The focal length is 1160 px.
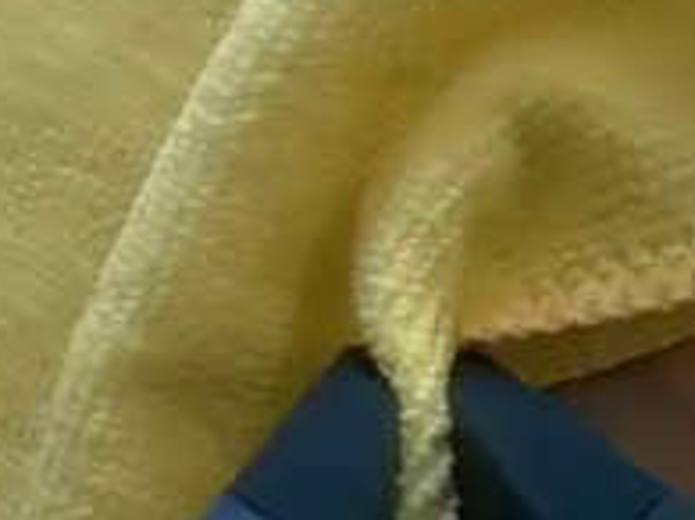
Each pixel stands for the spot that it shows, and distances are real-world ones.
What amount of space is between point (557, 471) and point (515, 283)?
3.1 centimetres

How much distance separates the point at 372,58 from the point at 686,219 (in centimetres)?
3.2

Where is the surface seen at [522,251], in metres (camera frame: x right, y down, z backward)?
(0.016, -0.001, -0.108)

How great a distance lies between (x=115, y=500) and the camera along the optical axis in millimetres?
114

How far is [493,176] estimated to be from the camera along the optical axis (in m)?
0.11

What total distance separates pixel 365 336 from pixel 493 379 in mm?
12

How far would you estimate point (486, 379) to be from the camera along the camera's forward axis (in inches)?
3.84

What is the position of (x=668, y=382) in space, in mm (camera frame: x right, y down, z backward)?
(31, 12, -114)

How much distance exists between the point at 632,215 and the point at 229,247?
37 mm

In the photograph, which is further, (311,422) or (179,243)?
(179,243)

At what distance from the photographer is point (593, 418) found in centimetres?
11.6

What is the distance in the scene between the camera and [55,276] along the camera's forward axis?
0.428 ft

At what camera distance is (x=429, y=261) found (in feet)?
0.34

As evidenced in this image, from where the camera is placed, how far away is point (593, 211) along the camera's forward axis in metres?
0.11

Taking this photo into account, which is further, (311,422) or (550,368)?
(550,368)

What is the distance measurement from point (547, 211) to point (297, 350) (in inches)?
1.07

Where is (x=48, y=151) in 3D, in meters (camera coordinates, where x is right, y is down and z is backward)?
(-0.035, -0.013, -0.133)

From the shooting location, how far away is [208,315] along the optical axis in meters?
0.11

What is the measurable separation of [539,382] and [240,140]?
37 mm

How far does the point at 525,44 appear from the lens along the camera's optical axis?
0.356ft
